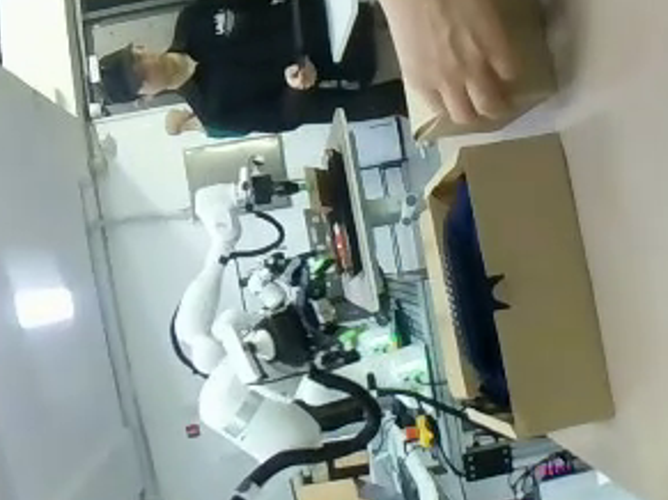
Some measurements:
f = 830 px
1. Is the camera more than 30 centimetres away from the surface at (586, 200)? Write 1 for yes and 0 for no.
1
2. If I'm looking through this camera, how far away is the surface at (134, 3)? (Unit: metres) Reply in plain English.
In camera coordinates, the surface at (134, 3) has a depth of 6.04 metres.
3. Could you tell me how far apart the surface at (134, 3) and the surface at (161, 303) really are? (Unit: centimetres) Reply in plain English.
The distance from the surface at (134, 3) to the surface at (161, 303) is 233 centimetres.
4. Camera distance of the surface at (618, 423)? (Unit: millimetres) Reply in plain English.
Seen from the camera, the surface at (618, 423) lies at a depth of 632 millimetres.
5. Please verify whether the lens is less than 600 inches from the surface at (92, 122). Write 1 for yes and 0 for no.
1
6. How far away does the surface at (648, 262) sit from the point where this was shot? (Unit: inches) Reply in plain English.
The range from the camera to the surface at (648, 262) is 21 inches.
